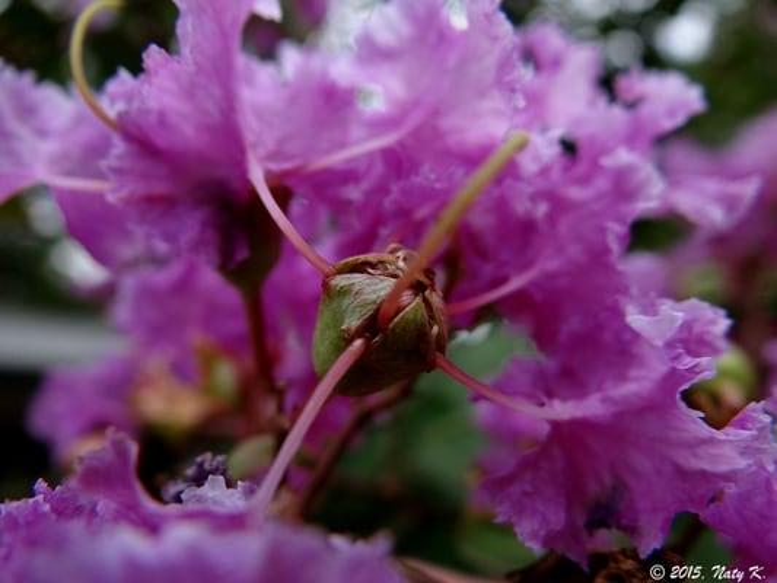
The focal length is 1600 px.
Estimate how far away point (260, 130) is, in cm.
10.4
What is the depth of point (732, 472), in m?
0.089
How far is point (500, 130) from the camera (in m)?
0.102
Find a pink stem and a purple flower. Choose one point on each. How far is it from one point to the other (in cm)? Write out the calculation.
Pink stem: pixel (303, 426), depth ≈ 8.7 cm
Purple flower: pixel (612, 432), depth ≈ 9.3 cm
Gap in the image plane ≈ 1.8 cm
Depth gap = 9.3 - 8.7 = 0.6 cm
Straight-line distance = √(gap in the image plane² + depth gap²) = √(1.8² + 0.6²) = 1.9 cm
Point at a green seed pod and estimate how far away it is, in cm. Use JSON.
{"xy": [362, 317], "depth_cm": 9.1}
